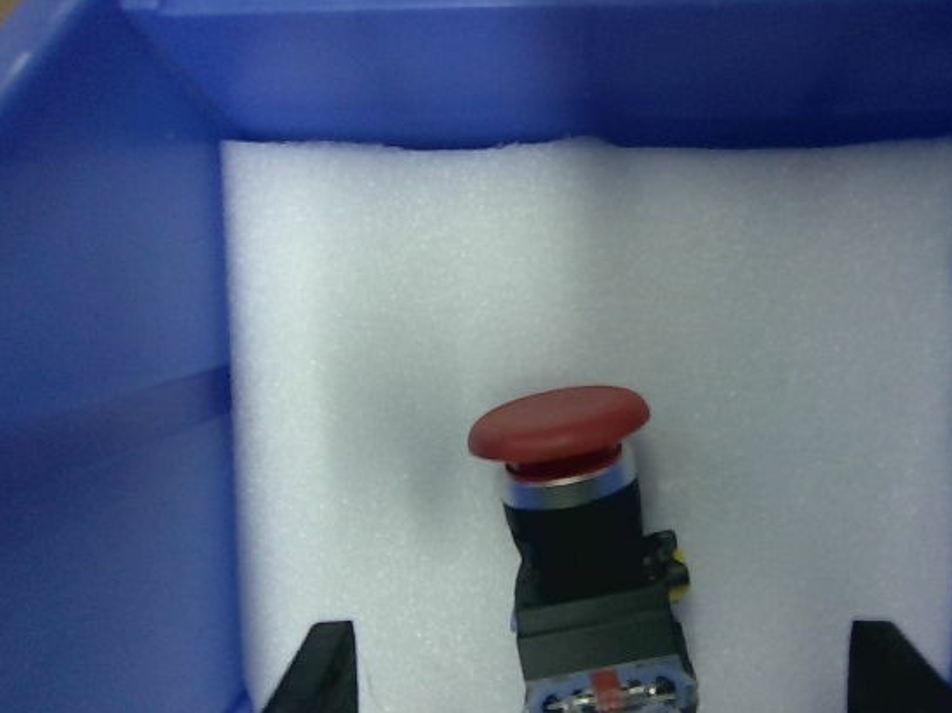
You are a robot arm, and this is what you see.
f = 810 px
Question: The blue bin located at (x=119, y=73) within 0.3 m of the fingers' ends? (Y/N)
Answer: Y

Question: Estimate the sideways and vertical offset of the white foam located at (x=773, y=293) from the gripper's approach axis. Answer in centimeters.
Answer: right 3.9 cm; up 6.7 cm

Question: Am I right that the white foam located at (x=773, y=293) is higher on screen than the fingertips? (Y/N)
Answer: Y

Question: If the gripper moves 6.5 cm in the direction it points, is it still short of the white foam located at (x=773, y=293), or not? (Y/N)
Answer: N

